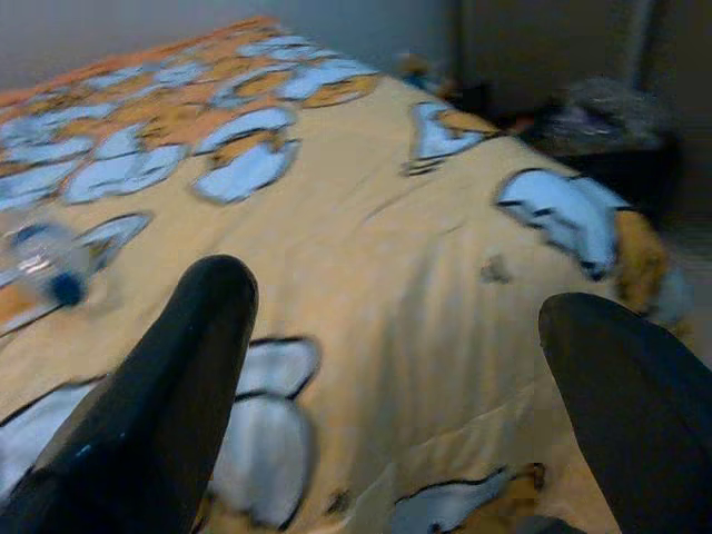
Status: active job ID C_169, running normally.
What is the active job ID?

C_169

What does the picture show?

Two dark gripper fingers reach over a yellowish-orange cloth printed with pale cartoon-like shapes, with a clear, blue-capped bottle at the left and dim clutter behind.

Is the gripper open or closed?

The gripper is open, with nothing visible between its fingers.

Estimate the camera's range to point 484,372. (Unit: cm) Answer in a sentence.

The depth is 36.4 cm.

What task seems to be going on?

Unclear, perhaps moving over a bed

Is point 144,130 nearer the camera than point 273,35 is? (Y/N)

Y

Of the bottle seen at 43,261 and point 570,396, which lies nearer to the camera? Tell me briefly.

Point 570,396.

